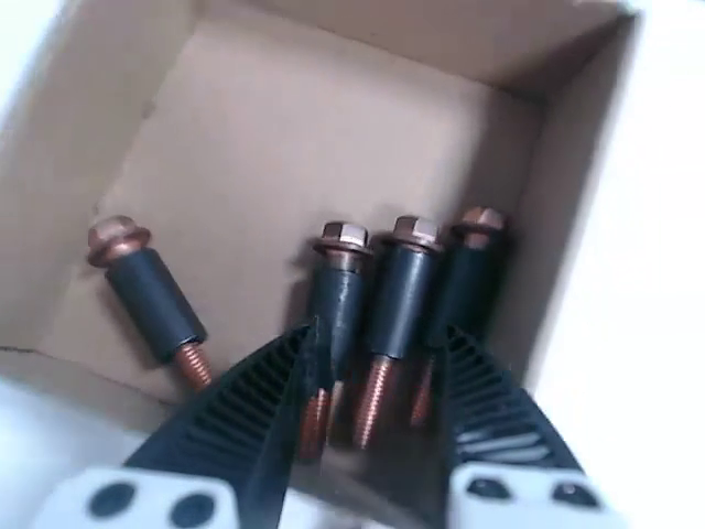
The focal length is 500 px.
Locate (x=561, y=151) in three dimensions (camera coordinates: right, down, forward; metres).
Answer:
(0.064, -0.037, 0.162)

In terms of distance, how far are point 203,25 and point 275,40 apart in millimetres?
30

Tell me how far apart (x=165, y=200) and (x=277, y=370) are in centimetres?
10.2

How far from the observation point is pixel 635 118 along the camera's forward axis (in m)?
0.200

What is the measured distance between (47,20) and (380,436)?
0.213m

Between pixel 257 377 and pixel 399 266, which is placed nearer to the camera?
pixel 257 377

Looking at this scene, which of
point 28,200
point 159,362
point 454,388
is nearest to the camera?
point 454,388

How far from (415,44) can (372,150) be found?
4.4 cm

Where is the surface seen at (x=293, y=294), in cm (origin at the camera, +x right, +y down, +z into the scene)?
(-2.5, 1.1, 17.6)

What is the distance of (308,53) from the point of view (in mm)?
200

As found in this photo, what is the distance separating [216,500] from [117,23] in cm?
15.5

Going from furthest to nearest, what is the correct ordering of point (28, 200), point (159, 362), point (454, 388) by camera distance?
point (159, 362), point (28, 200), point (454, 388)

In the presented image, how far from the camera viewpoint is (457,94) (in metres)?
0.197

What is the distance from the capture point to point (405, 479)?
16.0 centimetres

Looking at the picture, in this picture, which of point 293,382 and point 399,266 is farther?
point 399,266

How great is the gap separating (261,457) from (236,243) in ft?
0.352

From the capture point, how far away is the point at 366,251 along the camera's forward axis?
164 mm

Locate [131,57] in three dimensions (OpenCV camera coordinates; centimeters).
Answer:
(-8.0, -7.2, 17.3)

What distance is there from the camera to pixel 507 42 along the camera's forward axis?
175mm

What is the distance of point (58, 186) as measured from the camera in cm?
16.0

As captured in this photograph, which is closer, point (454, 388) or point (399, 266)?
point (454, 388)

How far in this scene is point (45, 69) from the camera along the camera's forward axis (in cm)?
14.0

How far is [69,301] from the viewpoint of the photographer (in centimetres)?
17.5
